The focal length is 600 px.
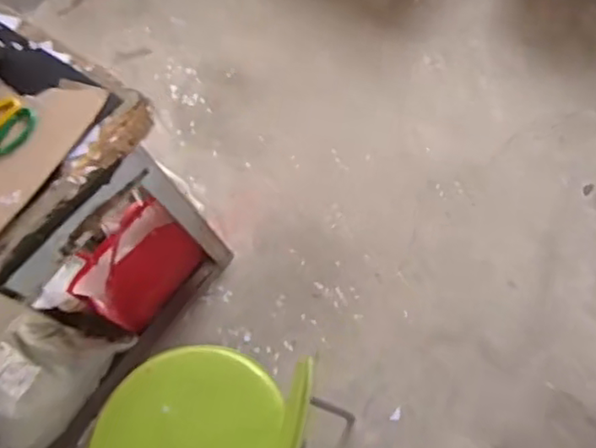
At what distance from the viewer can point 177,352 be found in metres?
1.182

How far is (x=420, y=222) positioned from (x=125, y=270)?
78.4 cm

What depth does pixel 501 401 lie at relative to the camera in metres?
1.468

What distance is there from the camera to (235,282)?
1.748m

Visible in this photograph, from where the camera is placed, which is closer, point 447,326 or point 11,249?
point 11,249

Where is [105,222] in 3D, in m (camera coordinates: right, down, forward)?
(-0.474, -0.011, 1.639)

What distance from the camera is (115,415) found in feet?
3.822

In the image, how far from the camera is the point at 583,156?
1.670m

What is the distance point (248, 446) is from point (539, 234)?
0.976 meters

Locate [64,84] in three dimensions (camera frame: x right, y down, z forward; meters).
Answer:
(-0.390, -0.244, 1.099)

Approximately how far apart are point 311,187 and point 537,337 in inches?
30.34

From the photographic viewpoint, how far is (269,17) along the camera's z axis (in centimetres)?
214.6

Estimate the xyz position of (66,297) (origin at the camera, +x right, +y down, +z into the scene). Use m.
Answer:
(-0.547, 0.170, 1.605)

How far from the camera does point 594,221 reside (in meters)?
1.593

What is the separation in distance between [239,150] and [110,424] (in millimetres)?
947

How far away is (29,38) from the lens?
117.7cm

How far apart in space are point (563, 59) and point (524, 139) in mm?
356

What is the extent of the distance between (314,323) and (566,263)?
0.709 metres

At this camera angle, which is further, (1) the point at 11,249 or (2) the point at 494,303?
(2) the point at 494,303

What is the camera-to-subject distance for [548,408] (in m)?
1.446
